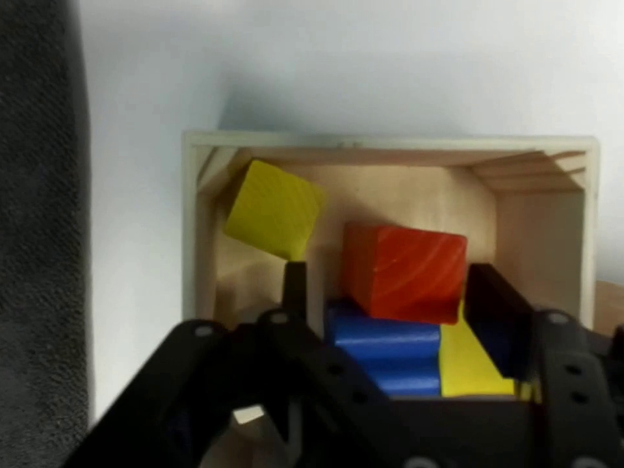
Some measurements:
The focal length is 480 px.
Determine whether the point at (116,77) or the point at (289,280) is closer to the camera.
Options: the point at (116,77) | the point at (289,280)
the point at (289,280)
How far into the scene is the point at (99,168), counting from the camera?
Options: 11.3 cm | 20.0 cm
20.0 cm
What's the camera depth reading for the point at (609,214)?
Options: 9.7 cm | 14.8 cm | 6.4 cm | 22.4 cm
22.4 cm
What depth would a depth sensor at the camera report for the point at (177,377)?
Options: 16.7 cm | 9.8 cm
9.8 cm
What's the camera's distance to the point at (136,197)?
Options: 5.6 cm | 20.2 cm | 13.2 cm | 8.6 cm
20.2 cm
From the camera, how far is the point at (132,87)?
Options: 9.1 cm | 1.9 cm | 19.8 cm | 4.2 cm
19.8 cm
